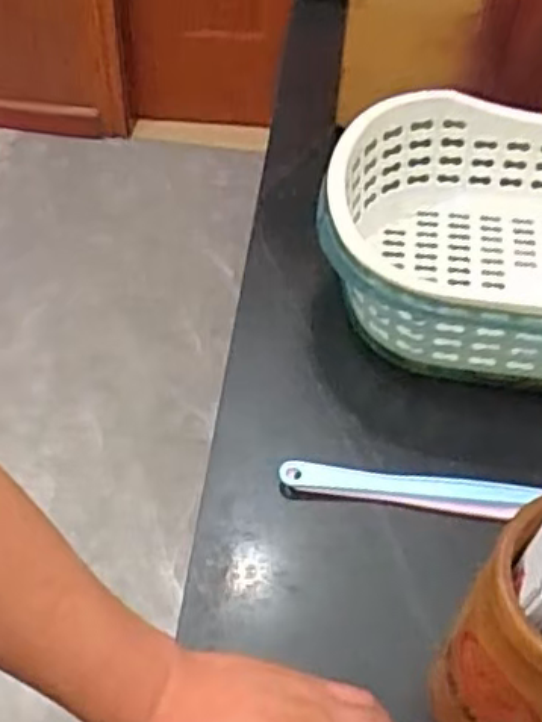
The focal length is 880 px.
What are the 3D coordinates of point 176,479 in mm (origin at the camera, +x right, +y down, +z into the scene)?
(-176, 222, 1614)

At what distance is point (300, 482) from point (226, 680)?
168 millimetres

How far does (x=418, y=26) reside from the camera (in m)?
0.827

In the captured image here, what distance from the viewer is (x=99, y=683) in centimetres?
42.0

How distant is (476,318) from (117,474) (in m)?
1.147

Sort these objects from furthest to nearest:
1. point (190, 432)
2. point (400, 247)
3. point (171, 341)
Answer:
point (171, 341)
point (190, 432)
point (400, 247)

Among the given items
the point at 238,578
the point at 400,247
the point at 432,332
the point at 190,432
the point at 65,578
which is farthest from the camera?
the point at 190,432

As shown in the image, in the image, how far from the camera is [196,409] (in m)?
1.710

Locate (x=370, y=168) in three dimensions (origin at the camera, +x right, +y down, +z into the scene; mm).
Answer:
(81, -154, 743)

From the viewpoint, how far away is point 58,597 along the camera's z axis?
40.5 centimetres

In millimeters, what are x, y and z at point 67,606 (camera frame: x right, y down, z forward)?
(-98, 118, 409)

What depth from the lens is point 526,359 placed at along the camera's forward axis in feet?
2.093

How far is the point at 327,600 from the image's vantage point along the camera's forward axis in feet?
1.805

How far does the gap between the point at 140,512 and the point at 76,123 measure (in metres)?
1.196

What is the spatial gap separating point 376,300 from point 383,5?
11.84 inches

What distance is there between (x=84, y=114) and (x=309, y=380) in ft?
6.211

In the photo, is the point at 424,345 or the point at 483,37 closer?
the point at 424,345

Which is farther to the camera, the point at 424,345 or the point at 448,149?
the point at 448,149

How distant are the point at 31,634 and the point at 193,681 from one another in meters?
0.104

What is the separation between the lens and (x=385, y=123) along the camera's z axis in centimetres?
73.8

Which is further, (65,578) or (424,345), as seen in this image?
(424,345)

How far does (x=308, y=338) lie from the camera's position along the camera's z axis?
69.1cm

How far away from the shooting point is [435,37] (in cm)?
84.6
